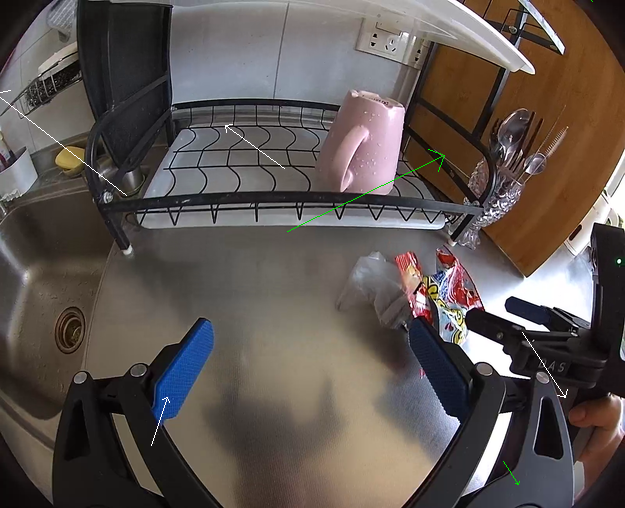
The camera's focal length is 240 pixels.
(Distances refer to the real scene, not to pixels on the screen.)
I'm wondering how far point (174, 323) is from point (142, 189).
distance from point (142, 189) to point (174, 323) is roughly 21.2 cm

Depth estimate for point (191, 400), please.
The picture puts point (191, 400) at a depth of 13.6 cm.

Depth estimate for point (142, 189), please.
The distance from the camera to point (142, 189) comes out to 26.4 cm.

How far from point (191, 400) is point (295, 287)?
The vector from point (295, 287) to point (191, 400) has a length of 13.3 cm.

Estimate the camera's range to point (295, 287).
By my estimate, point (295, 287) is 21.3 cm from the camera.

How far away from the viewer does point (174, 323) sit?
Relative to the camera, point (174, 323) sits at a depth of 17.0 cm.

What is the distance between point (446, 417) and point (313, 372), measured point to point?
Straight-line distance, point (446, 417) to point (313, 372): 13.2 cm.

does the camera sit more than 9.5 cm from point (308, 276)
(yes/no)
yes

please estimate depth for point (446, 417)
Point (446, 417) lies at roughly 15.2 cm from the camera.

